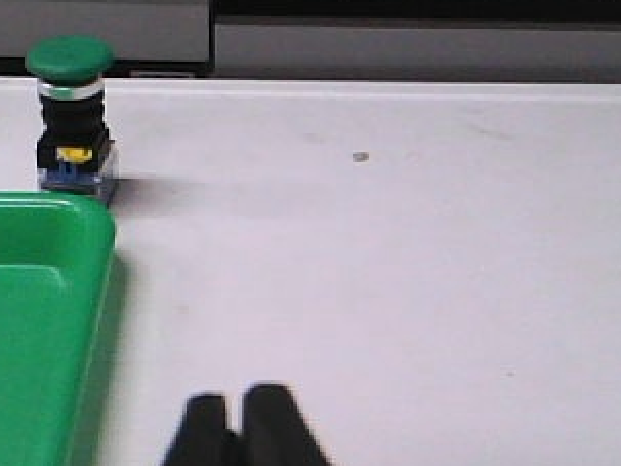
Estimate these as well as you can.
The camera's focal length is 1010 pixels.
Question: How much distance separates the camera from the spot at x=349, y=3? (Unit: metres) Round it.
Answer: Close to 0.59 m.

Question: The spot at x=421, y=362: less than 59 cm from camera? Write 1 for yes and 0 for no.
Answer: 1

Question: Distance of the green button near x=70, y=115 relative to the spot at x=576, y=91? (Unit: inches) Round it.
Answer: Just about 12 in.

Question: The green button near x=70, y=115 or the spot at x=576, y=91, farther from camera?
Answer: The spot at x=576, y=91 is the more distant one.

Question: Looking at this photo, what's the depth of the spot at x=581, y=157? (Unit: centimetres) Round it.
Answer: It's roughly 53 cm from the lens.

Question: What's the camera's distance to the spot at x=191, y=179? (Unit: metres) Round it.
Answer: Maybe 0.50 m.

